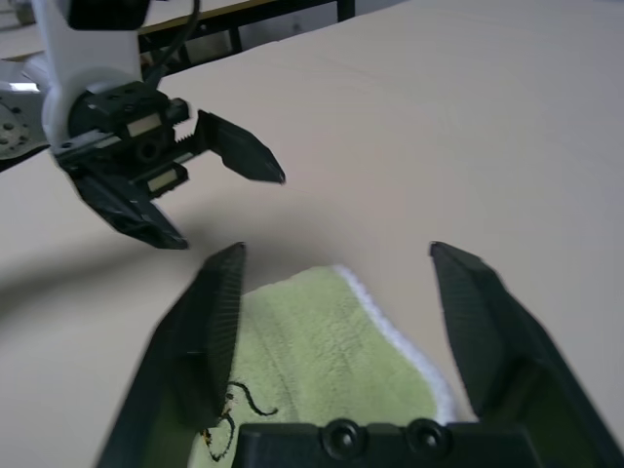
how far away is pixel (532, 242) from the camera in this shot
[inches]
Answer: 11.5
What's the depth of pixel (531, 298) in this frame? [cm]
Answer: 26.4
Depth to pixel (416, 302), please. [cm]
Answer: 28.0
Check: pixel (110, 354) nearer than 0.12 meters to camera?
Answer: no
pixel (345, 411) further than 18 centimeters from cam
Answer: yes
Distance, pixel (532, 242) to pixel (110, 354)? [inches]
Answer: 13.2
